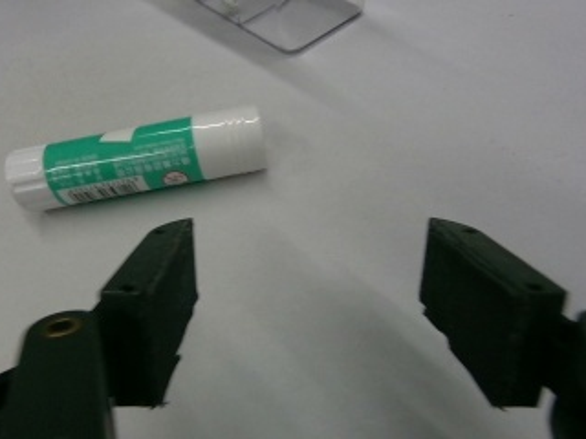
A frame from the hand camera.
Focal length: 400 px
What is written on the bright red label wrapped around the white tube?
The label around the white tube is green and white, not bright red.
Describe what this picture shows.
A white tube with a green label, which looks like a glue stick, lies on a pale surface beyond two open black gripper fingers, with part of a clear plastic object at the top edge.
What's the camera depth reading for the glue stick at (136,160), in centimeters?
14.9 centimeters.
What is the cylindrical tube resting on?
a plain white or light grey surface
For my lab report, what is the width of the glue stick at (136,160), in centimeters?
2.4 centimeters.
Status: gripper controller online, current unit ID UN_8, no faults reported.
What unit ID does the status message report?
The status message reports unit ID UN_8.
